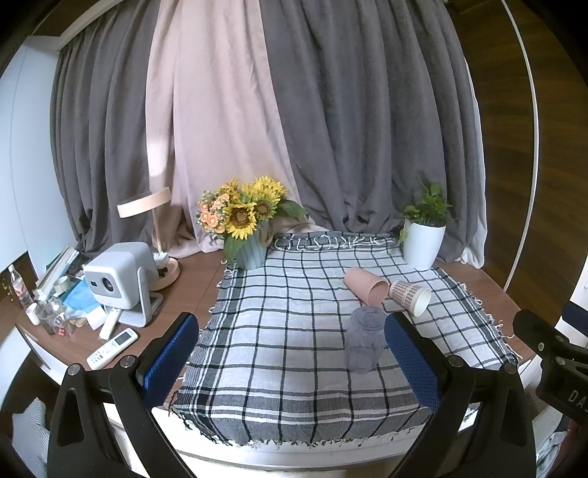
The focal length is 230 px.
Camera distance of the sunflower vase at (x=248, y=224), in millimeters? 565mm
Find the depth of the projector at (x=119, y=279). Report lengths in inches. 15.5in
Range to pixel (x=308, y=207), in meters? 0.841m
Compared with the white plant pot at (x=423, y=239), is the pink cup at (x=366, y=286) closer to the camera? yep
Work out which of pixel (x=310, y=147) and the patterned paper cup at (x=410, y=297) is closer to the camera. the patterned paper cup at (x=410, y=297)
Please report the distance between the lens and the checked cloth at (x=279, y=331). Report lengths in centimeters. 47.5cm
